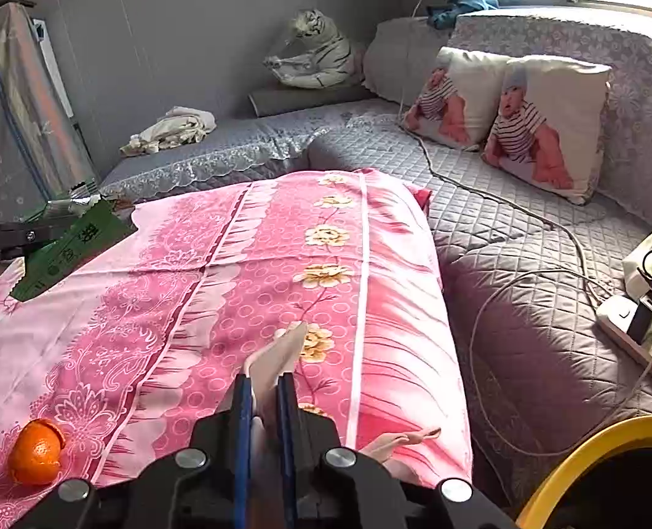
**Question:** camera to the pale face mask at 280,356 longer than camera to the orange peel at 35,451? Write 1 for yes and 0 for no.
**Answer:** 0

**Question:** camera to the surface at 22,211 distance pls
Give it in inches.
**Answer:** It's about 63.9 in away.

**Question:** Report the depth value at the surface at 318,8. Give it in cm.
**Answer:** Roughly 205.2 cm.

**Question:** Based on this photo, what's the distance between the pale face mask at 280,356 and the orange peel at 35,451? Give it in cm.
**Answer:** Somewhere around 23.3 cm.

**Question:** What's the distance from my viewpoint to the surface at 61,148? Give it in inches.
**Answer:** 62.4 in from the camera.

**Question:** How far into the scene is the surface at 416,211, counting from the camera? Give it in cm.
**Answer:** Estimated at 58.9 cm.

